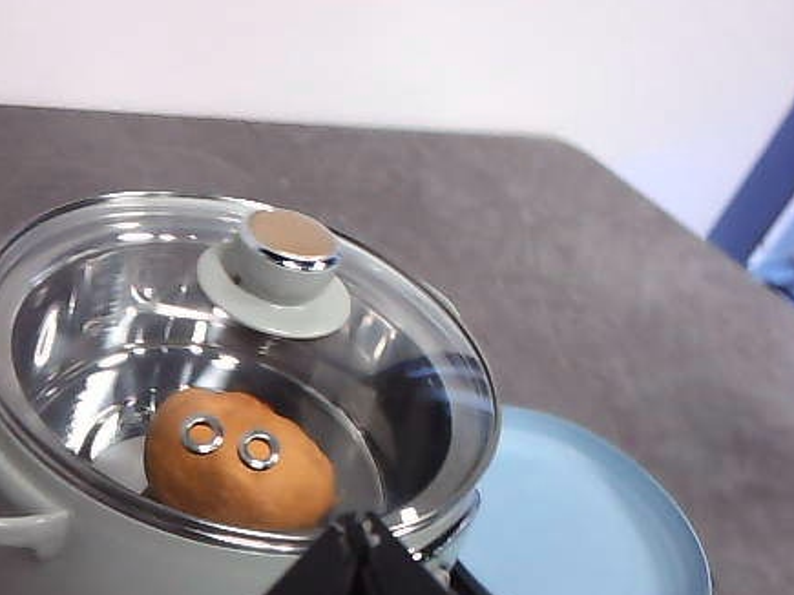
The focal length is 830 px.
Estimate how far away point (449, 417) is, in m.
0.416
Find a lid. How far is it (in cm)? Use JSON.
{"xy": [126, 300], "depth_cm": 44.1}
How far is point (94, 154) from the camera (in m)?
0.752
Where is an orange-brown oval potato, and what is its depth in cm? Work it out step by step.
Position in the image: (289, 495)
Opposite edges: (147, 443), (333, 474)
Size in the image = √((333 - 147)² + (474 - 443)²) = 189 px
Physical size ≈ 8.9 cm
Depth = focal length · physical size / size in the image = 830 · 8.9 / 189 = 39.1 cm
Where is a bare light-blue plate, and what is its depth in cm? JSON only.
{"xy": [581, 550], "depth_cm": 54.2}
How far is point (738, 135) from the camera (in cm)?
149.8
